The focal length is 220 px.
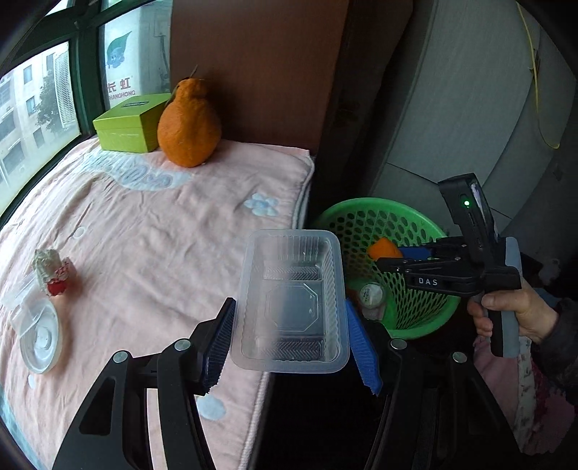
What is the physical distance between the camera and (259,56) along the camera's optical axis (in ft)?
0.83

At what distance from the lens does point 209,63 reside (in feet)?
0.87

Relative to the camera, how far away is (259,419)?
13.5 centimetres

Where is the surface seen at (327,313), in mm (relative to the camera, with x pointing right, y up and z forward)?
(23, -40, 125)

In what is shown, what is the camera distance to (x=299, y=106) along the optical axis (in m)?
0.32

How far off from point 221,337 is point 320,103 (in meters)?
0.36

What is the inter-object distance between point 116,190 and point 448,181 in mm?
442

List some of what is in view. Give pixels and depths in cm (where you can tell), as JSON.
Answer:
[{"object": "orange peel", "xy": [383, 248], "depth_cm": 27.5}, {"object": "green mesh basket", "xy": [361, 208]}, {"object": "clear lid", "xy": [18, 300]}, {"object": "green box", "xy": [130, 126], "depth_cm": 30.2}, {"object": "white round lid", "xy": [39, 340]}, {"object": "clear plastic container", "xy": [289, 253]}]

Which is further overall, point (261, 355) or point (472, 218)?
point (472, 218)

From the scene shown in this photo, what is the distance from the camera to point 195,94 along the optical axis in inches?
10.23

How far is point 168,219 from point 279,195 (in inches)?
5.90

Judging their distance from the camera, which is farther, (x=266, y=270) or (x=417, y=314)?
(x=417, y=314)

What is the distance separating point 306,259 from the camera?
0.15 metres

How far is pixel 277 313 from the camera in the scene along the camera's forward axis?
0.432 ft

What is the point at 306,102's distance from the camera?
1.010 feet

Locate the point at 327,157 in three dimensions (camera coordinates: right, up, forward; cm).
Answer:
(13.5, 30.4, 71.0)

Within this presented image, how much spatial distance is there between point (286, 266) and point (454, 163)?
0.66 meters

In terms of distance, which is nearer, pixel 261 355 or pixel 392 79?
pixel 261 355
